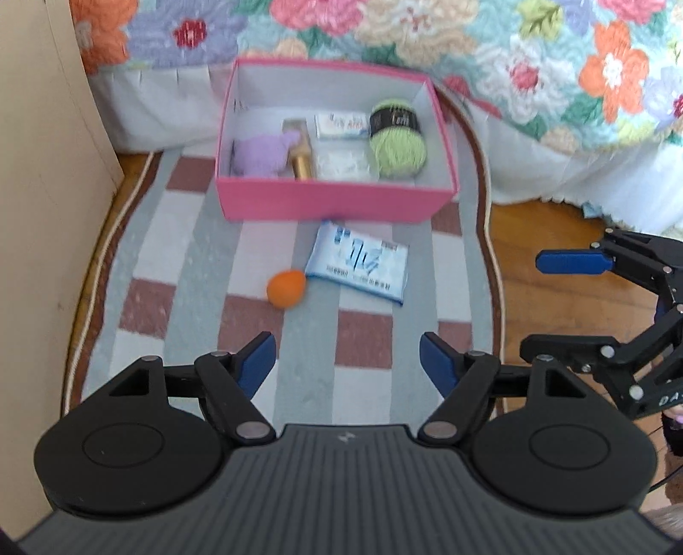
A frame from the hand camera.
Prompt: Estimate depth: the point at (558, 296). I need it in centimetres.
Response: Somewhere near 48.4 cm.

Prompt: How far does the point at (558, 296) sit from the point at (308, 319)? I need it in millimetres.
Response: Roughly 441 mm.

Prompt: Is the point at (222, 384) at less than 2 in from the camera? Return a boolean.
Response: false

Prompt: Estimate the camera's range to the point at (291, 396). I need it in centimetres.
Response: Estimated at 32.1 cm.

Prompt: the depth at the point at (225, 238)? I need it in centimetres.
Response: 37.8 cm.

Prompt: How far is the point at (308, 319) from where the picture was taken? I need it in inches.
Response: Somewhere near 14.2 in.

